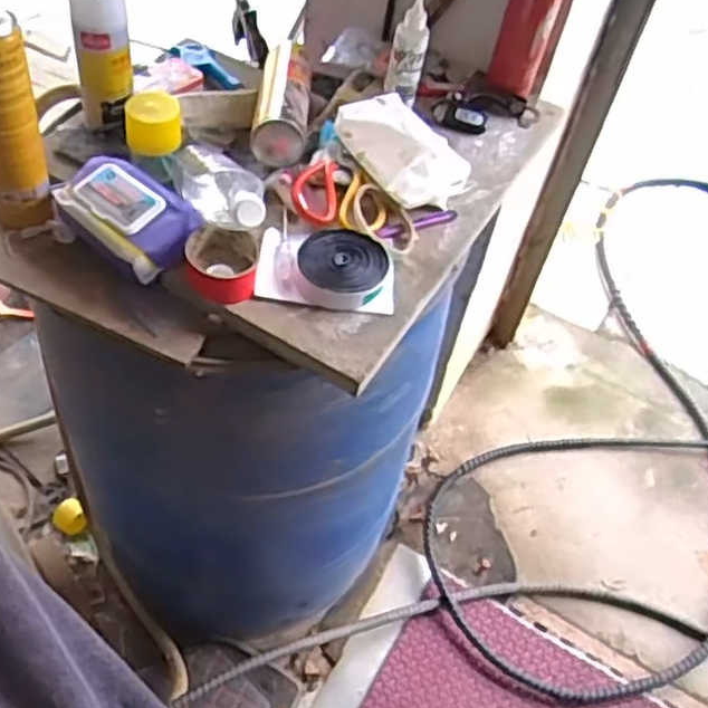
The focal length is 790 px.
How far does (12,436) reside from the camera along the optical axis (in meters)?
1.738

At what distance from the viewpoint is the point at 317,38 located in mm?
1233

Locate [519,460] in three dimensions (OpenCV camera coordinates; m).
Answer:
(0.387, 0.249, 1.899)

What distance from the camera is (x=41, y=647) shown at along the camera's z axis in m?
0.358

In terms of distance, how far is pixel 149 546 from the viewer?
1.343 m

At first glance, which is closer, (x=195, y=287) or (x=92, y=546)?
(x=195, y=287)

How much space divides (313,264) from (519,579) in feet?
3.727

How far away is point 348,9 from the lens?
116.7cm

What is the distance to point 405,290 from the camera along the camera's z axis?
2.829 feet

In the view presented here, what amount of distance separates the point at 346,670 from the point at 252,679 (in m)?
0.183

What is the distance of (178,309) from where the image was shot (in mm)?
838

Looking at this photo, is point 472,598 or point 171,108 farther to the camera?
point 472,598

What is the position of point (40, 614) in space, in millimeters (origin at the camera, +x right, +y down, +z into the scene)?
(-149, 123, 369)

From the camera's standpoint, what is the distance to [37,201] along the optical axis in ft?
2.783

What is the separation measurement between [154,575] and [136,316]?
0.712 metres

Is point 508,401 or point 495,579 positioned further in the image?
point 508,401

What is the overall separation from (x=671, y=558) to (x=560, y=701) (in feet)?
1.366

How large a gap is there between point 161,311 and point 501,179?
468 mm

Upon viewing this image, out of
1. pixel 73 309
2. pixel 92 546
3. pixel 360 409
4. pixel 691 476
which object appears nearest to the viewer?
pixel 73 309

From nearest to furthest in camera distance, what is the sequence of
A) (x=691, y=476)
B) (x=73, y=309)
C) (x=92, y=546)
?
(x=73, y=309) → (x=92, y=546) → (x=691, y=476)

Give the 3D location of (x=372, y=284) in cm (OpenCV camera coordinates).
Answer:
(1.8, -7.5, 83.8)

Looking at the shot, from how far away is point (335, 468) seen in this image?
1.025 m

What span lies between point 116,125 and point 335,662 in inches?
43.82
